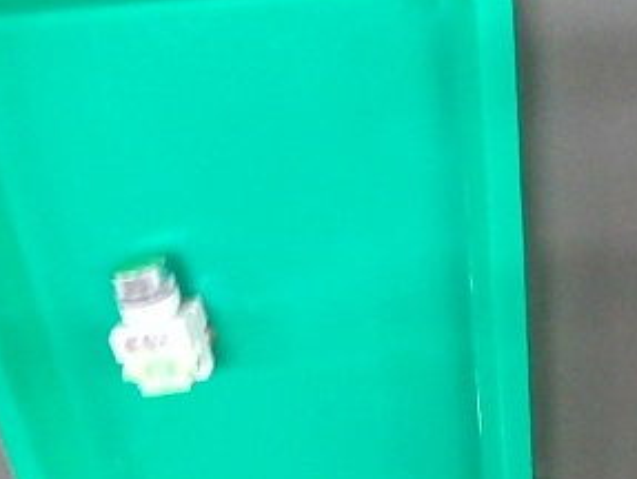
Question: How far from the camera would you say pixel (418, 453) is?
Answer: 17.4 inches

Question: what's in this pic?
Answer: A small, mostly white part with a silvery collar and a green-looking top lies in a green tray.

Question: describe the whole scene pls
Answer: A bright green tray with raised edges fills most of the view, with a plain grey surface visible to its right. One whitish part with a metallic-looking ring sits toward the lower left, and the rest of the visible tray is empty. The image is a bit blurry, so the markings on the part can't be read.

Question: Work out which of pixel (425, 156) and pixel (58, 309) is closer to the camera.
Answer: pixel (425, 156)

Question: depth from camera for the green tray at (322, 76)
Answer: 14.9 inches

